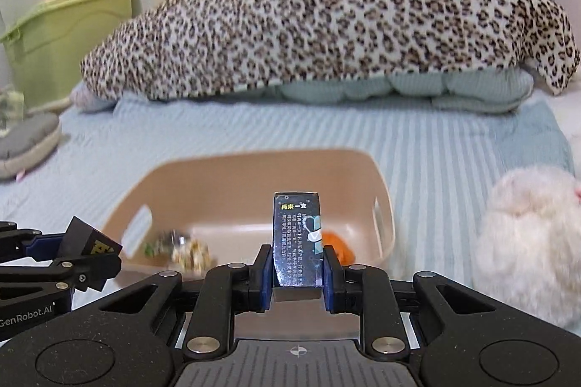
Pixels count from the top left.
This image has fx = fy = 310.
Is it wrong to say the white plush toy isn't to the right of the blurred mixed packet at (182,248)? Answer: yes
Sweeping your eyes across the image from left to right, which do you reach first, the blurred mixed packet at (182,248) or the white plush toy? Answer: the blurred mixed packet
Under the convention that brightness falls off with distance from the lens in a depth image, which object shows up more brightly, the blurred mixed packet at (182,248) or the white plush toy? Answer: the white plush toy
If they were matching objects, which would take up fewer pixels in this wrist-camera shot, the white plush toy or the blurred mixed packet at (182,248)? Answer: the blurred mixed packet
